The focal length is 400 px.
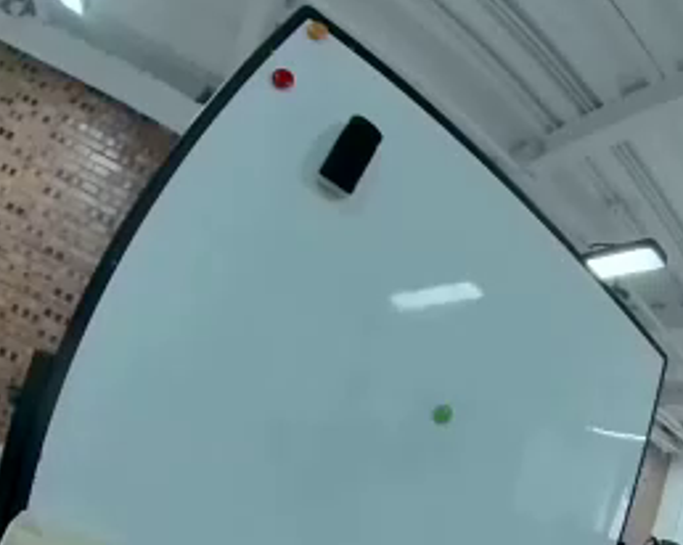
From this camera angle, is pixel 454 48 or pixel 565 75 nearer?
pixel 565 75

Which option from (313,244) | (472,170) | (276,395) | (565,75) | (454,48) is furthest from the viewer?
(454,48)

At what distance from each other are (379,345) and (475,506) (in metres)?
0.34

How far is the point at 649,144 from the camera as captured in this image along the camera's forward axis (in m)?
1.71

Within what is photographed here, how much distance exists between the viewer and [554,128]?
78.54 inches

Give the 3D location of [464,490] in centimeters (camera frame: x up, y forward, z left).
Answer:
(-36.5, 59.0, -19.1)

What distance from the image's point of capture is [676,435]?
2946 millimetres

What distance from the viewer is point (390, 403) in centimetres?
57.8

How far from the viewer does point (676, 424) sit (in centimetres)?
298.7

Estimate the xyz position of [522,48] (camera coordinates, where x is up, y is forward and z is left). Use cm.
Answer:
(108.6, 175.7, -72.6)

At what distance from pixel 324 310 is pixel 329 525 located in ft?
0.98

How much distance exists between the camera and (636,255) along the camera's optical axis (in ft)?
5.68

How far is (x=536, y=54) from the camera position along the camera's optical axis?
5.714 feet

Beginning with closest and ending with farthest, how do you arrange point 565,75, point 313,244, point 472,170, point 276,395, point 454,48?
1. point 276,395
2. point 313,244
3. point 472,170
4. point 565,75
5. point 454,48

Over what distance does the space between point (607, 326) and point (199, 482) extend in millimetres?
895

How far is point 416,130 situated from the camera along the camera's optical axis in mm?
694

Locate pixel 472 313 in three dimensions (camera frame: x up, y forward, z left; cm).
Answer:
(-6.3, 66.6, -21.7)

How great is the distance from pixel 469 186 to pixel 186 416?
1.861ft

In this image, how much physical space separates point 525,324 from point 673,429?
4.04 meters

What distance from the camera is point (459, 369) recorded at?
2.085ft

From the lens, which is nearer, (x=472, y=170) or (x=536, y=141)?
(x=472, y=170)

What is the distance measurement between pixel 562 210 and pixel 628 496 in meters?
2.00

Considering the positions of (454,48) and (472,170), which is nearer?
(472,170)
